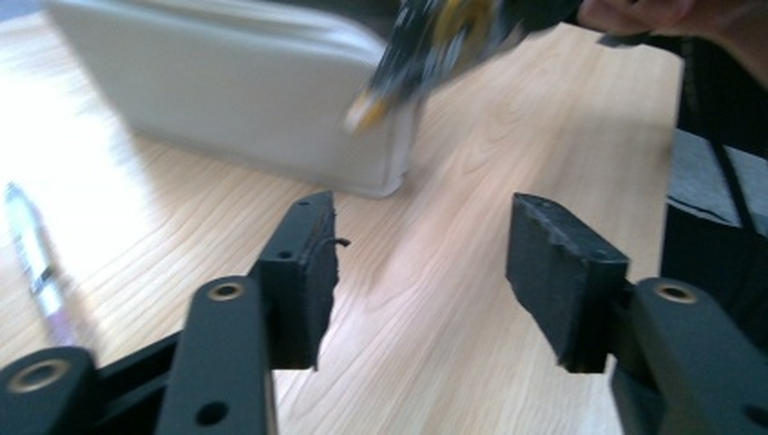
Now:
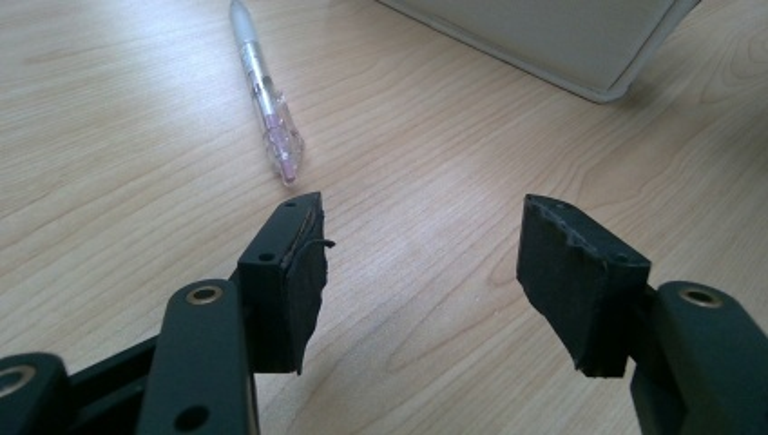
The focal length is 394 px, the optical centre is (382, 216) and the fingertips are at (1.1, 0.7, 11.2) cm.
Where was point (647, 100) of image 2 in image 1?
[422, 183]
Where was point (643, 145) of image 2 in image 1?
[421, 228]
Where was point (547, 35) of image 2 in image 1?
[318, 157]
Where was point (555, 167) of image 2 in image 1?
[350, 269]
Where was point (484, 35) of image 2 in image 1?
[271, 162]
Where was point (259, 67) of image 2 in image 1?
[43, 257]
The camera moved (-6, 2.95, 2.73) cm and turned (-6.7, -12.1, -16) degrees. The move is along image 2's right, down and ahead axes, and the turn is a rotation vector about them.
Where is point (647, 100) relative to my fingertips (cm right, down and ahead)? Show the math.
Match in image 1: (422, 183)
Lens distortion: small
With the camera's turn undone = (422, 183) rotated by (6.7, 12.1, 16) degrees = (524, 159)
Shift in x = 524 - 647 = -123 px
Pixels from centre = 524 - 382 = 142 px
Depth = (focal length * move right - pixels from centre * move ahead) / shift = (394 * (-6) - 142 * 2.73) / (-123) = (-2364 - 387.66) / (-123) = -2751.66 / (-123) = 22.4 cm
Right of the camera ≈ 15.3 cm
Down from the camera ≈ -6.7 cm
Offset = (right, down, depth) - fingertips = (15.3, -6.7, 22.4) - (1.1, 0.7, 11.2) = (14.2, -7.4, 11.2) cm
Between the fingers? no
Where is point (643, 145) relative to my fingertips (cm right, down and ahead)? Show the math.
Match in image 1: (421, 228)
Lens distortion: small
With the camera's turn undone = (421, 228) rotated by (6.7, 12.1, 16) degrees = (509, 205)
Shift in x = 509 - 643 = -134 px
Pixels from centre = 509 - 382 = 127 px
Depth = (focal length * move right - pixels from centre * move ahead) / shift = (394 * (-6) - 127 * 2.73) / (-134) = (-2364 - 346.71) / (-134) = -2710.71 / (-134) = 20.2 cm
Right of the camera ≈ 13.6 cm
Down from the camera ≈ -3.7 cm
Offset = (right, down, depth) - fingertips = (13.6, -3.7, 20.2) - (1.1, 0.7, 11.2) = (12.5, -4.4, 9.0) cm
Between the fingers? no
